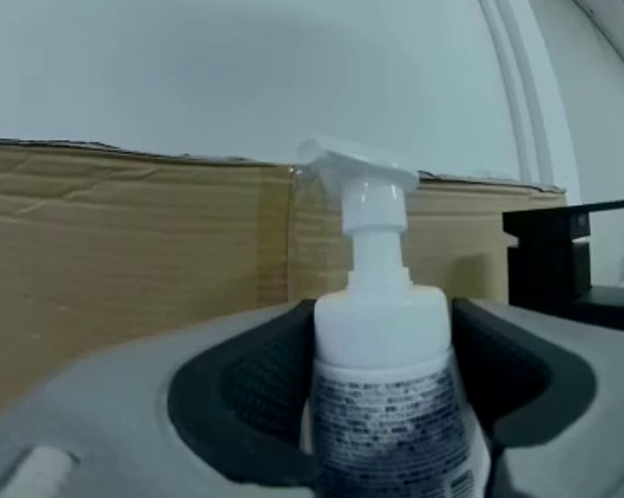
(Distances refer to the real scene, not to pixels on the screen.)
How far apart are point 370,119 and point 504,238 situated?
0.157 m

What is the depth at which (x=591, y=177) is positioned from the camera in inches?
22.31

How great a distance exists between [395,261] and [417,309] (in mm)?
19

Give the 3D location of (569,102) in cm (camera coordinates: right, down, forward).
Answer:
(98.0, -52.7, 52.7)

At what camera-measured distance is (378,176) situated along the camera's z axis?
0.083 metres

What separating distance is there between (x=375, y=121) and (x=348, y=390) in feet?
0.630

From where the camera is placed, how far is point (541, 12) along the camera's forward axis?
1.579 feet

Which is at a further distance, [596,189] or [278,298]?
[596,189]

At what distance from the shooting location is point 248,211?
0.144 metres

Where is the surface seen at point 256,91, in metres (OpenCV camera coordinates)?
(-0.048, -0.114, 0.171)

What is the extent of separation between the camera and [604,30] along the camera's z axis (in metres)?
0.631

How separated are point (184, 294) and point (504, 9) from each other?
0.521 m

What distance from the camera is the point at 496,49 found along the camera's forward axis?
0.698 feet

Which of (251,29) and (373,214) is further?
(251,29)

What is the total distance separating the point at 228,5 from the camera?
0.520 feet

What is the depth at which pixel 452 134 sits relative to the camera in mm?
204

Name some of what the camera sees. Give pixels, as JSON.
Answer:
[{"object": "speckled label", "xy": [382, 425]}]

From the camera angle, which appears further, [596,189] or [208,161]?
[596,189]
